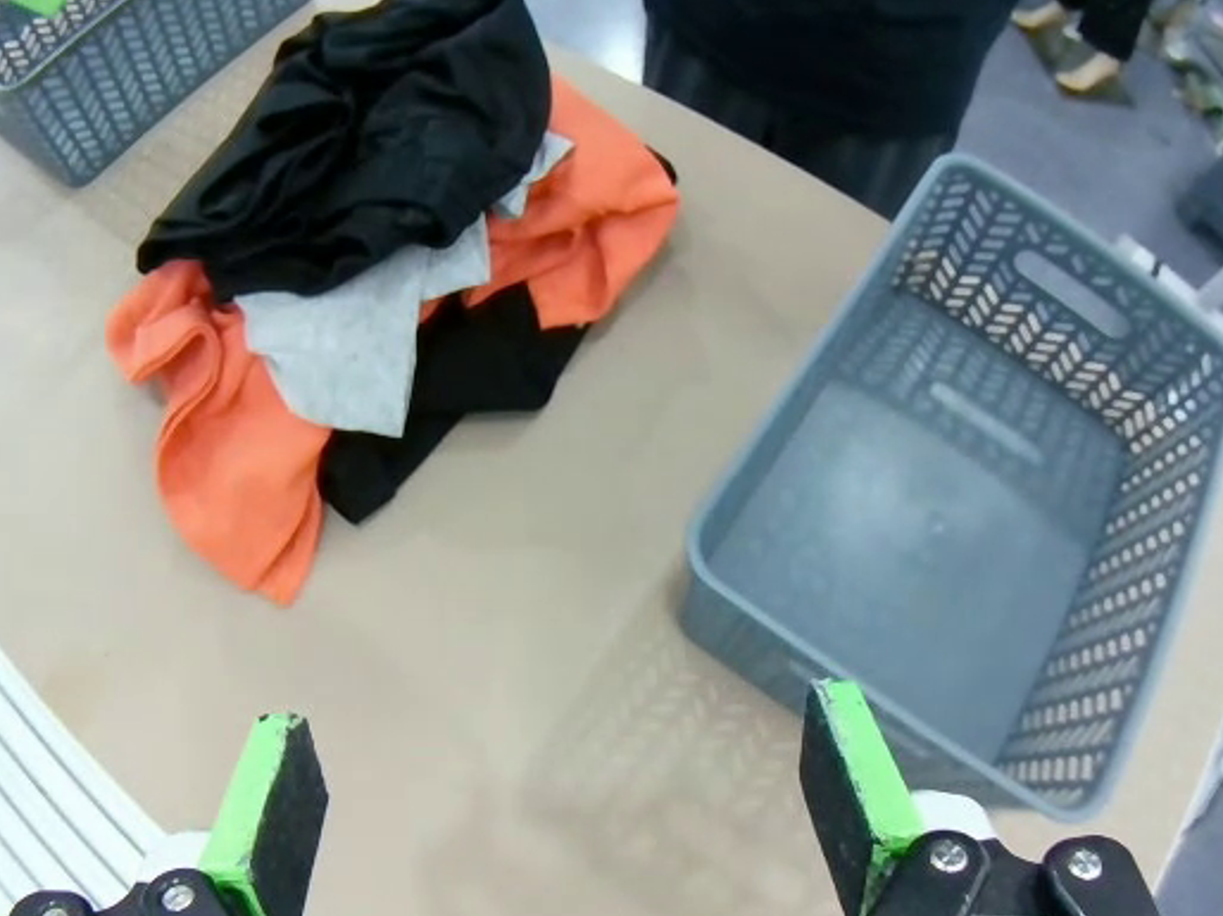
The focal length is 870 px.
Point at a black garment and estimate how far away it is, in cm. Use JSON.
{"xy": [400, 113], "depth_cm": 40.8}
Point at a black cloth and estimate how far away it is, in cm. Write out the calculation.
Position in the image: (491, 358)
Endpoints: (355, 523), (532, 304)
Size in the image = √((532 − 355)² + (523 − 304)²) = 282 px
True size ≈ 16.1 cm
Depth = focal length × true size ÷ size in the image = 870 × 16.1 ÷ 282 = 49.7 cm
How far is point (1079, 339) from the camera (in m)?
0.483
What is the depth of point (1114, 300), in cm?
44.1
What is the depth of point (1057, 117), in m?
1.881
